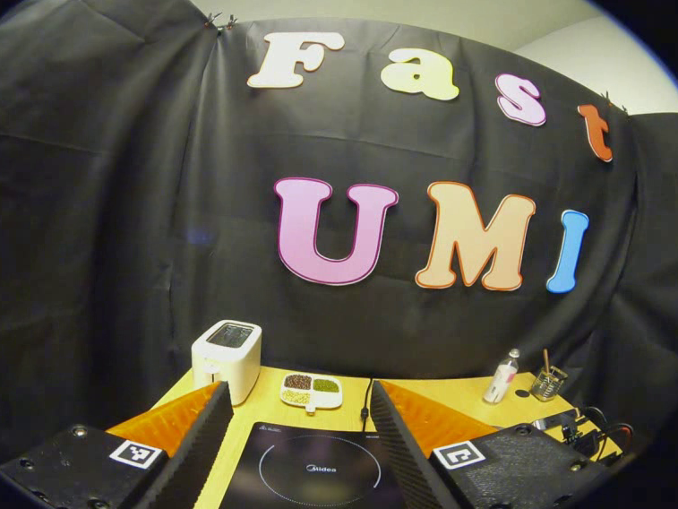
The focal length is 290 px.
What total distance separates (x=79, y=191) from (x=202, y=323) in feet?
1.88

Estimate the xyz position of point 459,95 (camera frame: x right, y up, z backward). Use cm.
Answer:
(38.8, 54.4, -69.3)

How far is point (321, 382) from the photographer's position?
71.9 centimetres

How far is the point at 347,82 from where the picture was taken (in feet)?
2.33

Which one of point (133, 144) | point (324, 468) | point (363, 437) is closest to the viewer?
point (324, 468)

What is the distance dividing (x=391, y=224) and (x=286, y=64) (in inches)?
26.04

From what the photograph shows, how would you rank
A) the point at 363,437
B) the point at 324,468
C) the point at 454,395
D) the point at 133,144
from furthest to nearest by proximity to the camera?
the point at 454,395 → the point at 133,144 → the point at 363,437 → the point at 324,468

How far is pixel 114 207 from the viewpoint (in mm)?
531

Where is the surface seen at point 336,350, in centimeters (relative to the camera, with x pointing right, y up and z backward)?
(-0.2, -32.1, -80.1)

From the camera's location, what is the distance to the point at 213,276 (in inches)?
31.03

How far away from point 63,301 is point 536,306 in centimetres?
129.0

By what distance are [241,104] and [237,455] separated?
1019 millimetres

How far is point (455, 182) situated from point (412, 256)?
0.26 meters

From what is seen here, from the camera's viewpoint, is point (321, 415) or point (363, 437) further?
point (321, 415)

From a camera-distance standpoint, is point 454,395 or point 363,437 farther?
point 454,395

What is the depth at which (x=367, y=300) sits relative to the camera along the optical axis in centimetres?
77.3

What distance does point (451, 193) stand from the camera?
0.71 meters

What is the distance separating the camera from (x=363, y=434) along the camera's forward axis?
1.549 ft

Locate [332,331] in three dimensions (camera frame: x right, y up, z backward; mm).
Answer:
(-14, -248, -791)

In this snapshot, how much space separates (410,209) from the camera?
739 millimetres

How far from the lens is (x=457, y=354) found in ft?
2.60

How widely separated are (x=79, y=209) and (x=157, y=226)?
283mm

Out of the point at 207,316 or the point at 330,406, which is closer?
the point at 330,406
